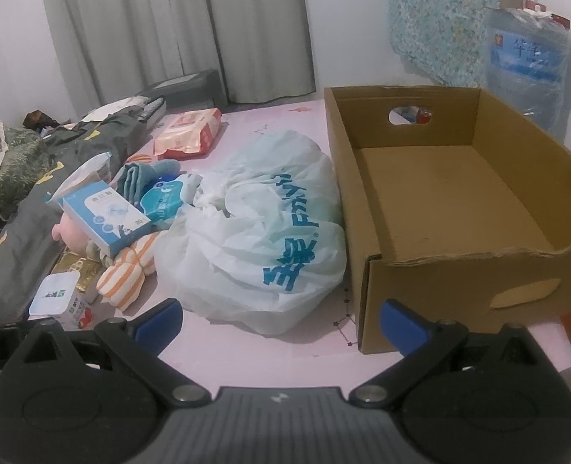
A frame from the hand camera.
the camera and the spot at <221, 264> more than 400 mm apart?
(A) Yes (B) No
B
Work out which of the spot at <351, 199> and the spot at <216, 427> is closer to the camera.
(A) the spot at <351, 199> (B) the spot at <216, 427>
B
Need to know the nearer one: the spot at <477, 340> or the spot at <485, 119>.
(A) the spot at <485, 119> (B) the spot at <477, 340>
B
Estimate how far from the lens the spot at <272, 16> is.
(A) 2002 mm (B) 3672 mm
A
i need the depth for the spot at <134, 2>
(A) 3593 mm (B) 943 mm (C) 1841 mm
C
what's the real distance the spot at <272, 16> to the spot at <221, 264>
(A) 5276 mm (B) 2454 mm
B
